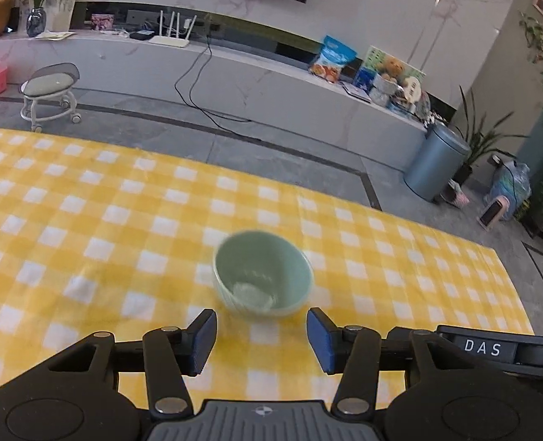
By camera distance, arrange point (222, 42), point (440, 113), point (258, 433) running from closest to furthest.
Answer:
point (258, 433) < point (222, 42) < point (440, 113)

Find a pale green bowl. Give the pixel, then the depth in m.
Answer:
[263, 279], 0.326 m

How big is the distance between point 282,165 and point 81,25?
1.528 metres

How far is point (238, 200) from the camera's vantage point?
16.91 inches

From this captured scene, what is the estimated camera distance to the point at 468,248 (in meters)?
0.561

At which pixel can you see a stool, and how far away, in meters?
[52,91], 0.981 meters

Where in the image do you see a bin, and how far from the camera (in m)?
(438,164), 1.469 m

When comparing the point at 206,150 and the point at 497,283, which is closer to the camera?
the point at 497,283

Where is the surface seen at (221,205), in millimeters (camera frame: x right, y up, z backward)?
(-66, 20, -409)

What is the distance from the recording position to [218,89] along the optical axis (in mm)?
1455

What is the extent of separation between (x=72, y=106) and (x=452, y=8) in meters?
2.054

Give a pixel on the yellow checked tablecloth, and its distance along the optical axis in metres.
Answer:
(54,235), 0.288 metres

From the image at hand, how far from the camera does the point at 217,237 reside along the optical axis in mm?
366

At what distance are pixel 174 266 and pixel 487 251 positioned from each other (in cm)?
66.4

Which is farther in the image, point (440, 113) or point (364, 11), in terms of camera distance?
point (440, 113)

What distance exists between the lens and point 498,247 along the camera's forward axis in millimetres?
1555

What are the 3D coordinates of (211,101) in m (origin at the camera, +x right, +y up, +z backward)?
(-0.305, 0.616, -1.495)

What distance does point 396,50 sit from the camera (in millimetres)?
1494

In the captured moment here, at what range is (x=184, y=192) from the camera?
0.408 m

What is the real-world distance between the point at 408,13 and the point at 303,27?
0.615 metres

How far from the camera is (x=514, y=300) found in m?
0.491
